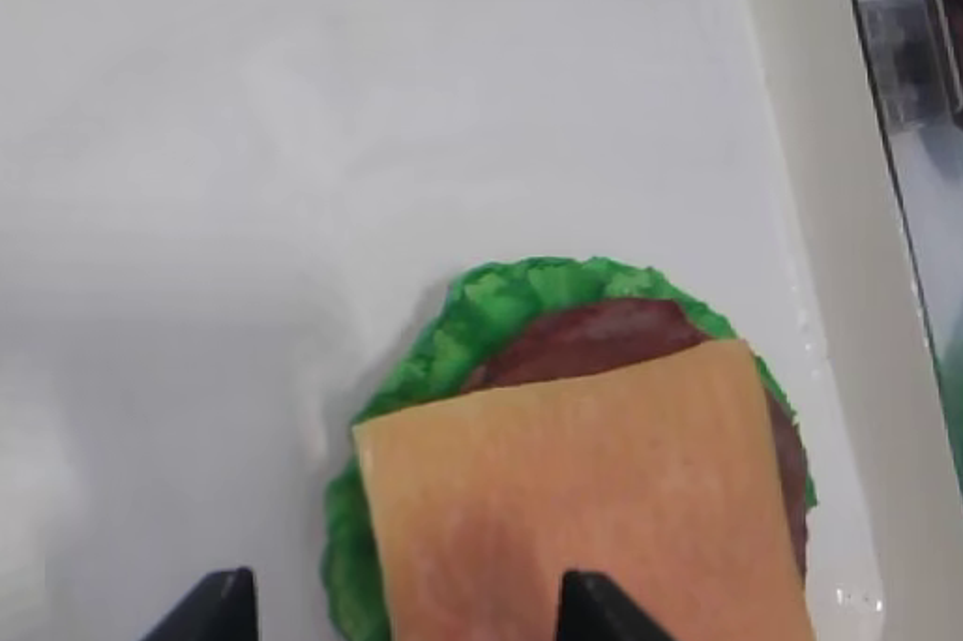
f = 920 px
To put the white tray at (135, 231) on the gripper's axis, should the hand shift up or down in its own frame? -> up
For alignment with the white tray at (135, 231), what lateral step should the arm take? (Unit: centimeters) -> left 5.5
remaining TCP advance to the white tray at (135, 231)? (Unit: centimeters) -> 8.5
